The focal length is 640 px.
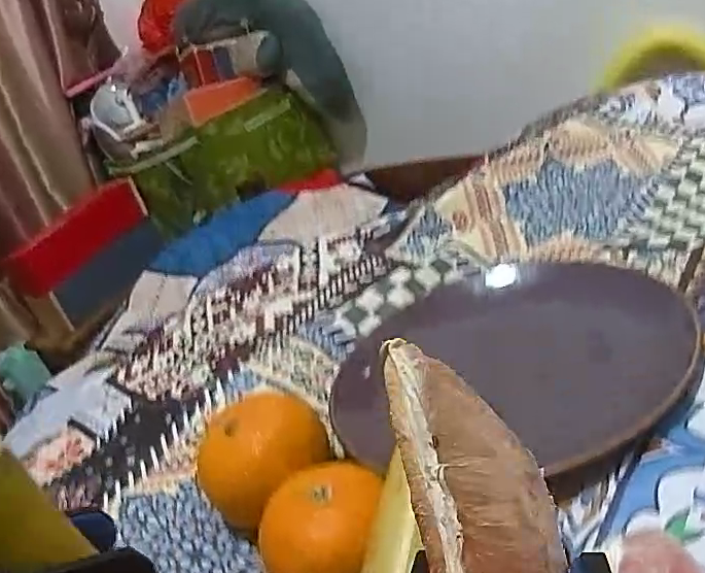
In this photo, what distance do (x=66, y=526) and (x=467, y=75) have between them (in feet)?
5.289

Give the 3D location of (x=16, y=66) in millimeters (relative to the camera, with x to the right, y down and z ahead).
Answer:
(-1061, -715, 1699)

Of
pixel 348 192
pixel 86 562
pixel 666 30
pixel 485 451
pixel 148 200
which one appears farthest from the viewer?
pixel 148 200

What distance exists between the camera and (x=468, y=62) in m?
1.580

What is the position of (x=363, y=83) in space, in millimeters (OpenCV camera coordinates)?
(10, -587, 1792)

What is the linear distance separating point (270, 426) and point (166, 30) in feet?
6.616

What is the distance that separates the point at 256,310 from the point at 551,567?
400 millimetres

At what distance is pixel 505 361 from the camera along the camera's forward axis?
0.331 m

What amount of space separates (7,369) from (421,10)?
1459 millimetres

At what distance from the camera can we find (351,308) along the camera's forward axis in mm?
417

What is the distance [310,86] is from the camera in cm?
175.5

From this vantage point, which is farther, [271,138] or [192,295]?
[271,138]

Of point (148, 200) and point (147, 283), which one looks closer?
point (147, 283)

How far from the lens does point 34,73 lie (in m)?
1.749

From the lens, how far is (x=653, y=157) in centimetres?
51.5

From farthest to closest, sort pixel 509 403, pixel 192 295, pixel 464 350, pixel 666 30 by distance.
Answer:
1. pixel 666 30
2. pixel 192 295
3. pixel 464 350
4. pixel 509 403

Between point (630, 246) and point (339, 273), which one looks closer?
point (630, 246)

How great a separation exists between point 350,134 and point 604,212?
4.984 ft

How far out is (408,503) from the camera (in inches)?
8.24

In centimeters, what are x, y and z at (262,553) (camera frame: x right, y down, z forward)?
(-4.0, 10.6, 24.3)

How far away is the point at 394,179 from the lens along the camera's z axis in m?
1.133

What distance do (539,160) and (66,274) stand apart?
931 millimetres

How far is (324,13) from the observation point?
5.668 ft
